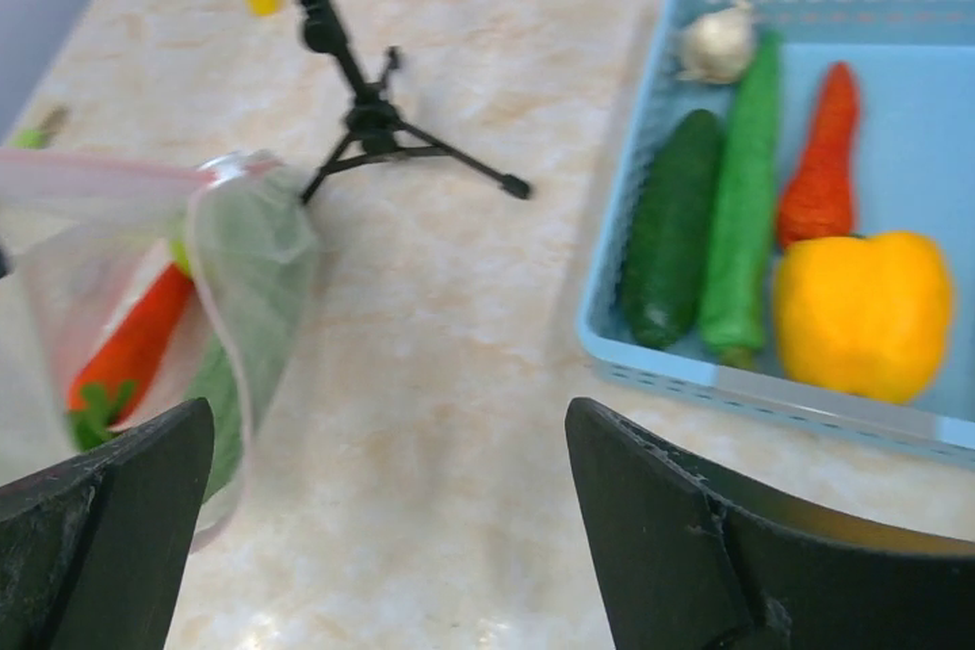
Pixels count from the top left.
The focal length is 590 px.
**Question:** Relative to the yellow pepper located at (x=861, y=291), is a leftward gripper move in the camera view a move away from or toward it?
**Answer:** away from

**Question:** If the gripper must move toward the yellow pepper located at (x=861, y=291), should it shift right or left in the camera image?
**Answer:** right

**Question:** Is the left half of the image free of the part of the blue basket located at (x=905, y=41)?
**Answer:** yes

**Question:** Which side of the image centre has room free of the blue basket located at (x=905, y=41), right or left?
**Answer:** left

